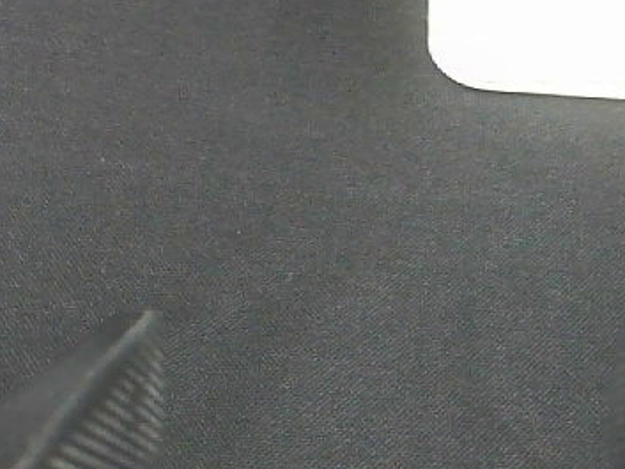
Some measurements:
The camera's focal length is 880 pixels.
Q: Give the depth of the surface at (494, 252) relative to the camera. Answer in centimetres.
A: Roughly 42.0 centimetres.
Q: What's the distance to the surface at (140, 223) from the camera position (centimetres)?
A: It's roughly 42.8 centimetres from the lens.
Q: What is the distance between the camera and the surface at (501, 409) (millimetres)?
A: Looks like 379 millimetres.
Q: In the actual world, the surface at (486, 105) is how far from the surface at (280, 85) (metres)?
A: Close to 0.112 metres.
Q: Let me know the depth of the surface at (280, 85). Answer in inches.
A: Its depth is about 18.7 inches.
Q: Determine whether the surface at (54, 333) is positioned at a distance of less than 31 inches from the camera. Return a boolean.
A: true
